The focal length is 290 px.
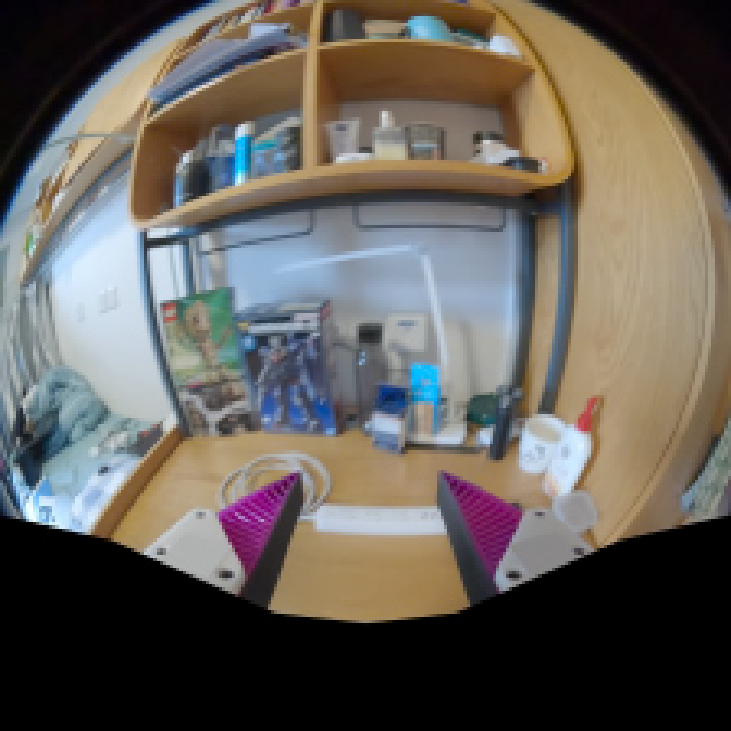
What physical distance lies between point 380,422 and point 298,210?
45.8 cm

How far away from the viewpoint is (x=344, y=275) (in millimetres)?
677

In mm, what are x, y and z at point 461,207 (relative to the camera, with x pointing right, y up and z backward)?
(227, 374, -576)

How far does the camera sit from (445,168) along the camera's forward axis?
32.2 cm

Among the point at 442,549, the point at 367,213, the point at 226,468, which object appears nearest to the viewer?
the point at 442,549

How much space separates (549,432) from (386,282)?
50.5cm

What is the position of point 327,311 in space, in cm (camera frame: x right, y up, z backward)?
(-7.7, 10.7, -56.8)

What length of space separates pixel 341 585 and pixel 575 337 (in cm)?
57.7

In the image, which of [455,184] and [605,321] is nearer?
[605,321]

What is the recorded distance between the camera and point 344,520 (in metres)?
0.400

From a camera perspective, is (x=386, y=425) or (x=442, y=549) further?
(x=386, y=425)

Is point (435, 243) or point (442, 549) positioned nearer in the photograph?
point (442, 549)

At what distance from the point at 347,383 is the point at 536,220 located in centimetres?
65.2

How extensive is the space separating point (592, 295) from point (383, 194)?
422 millimetres

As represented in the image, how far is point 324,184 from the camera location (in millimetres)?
394

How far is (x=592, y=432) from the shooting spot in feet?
1.210

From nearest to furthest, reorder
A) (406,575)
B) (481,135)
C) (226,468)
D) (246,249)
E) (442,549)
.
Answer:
(406,575) → (442,549) → (481,135) → (226,468) → (246,249)

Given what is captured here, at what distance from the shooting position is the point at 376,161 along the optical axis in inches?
12.84

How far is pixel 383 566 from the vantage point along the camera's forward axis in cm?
34.1

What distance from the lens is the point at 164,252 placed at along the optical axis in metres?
0.672

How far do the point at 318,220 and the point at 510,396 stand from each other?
57.7 centimetres

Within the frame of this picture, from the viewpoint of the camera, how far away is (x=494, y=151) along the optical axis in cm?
36.9

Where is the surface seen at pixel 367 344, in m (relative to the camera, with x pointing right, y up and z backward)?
(0.002, 0.041, -0.572)
